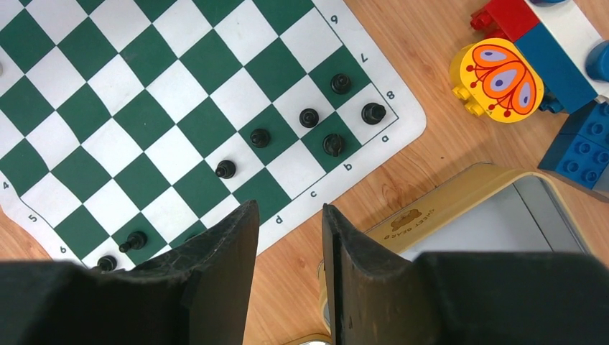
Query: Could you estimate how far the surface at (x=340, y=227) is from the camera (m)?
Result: 0.104
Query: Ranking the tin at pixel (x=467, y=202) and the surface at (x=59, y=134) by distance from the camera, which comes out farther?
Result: surface at (x=59, y=134)
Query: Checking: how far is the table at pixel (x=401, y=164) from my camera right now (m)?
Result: 0.257
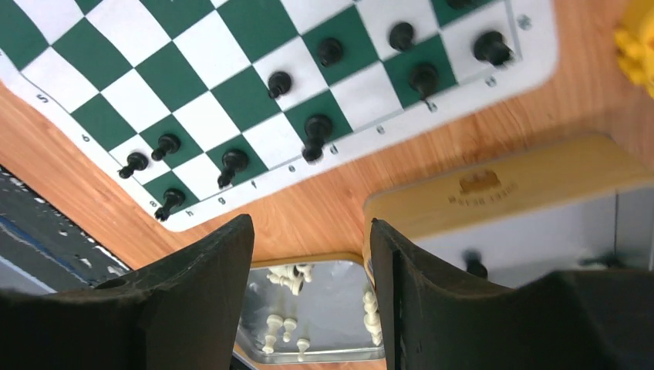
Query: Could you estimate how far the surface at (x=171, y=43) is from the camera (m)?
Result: 0.210
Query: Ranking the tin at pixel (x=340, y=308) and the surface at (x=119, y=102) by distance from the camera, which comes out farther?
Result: tin at pixel (x=340, y=308)
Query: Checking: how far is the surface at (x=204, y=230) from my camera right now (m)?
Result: 0.313
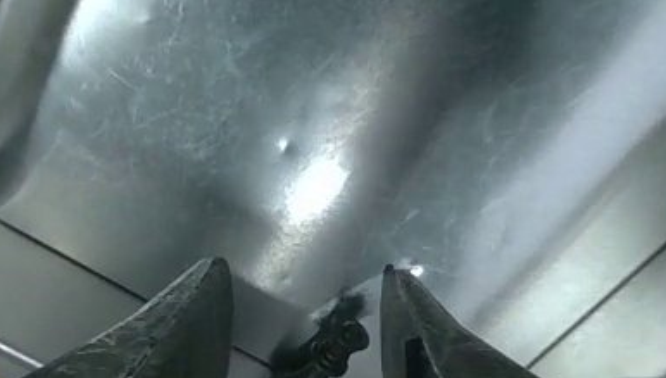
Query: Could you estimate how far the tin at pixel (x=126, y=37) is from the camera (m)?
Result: 0.193
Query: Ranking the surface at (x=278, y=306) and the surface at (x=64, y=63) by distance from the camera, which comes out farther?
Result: surface at (x=278, y=306)
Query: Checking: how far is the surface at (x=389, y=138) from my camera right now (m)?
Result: 0.199
